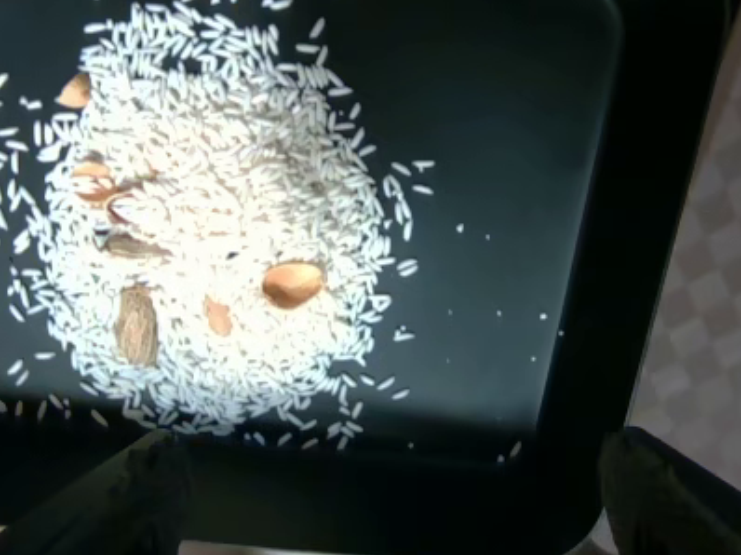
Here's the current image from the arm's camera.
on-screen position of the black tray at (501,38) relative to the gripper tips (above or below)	Above
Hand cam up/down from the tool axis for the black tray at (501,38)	Up
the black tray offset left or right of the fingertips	34 millimeters to the right
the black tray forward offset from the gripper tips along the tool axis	124 millimeters
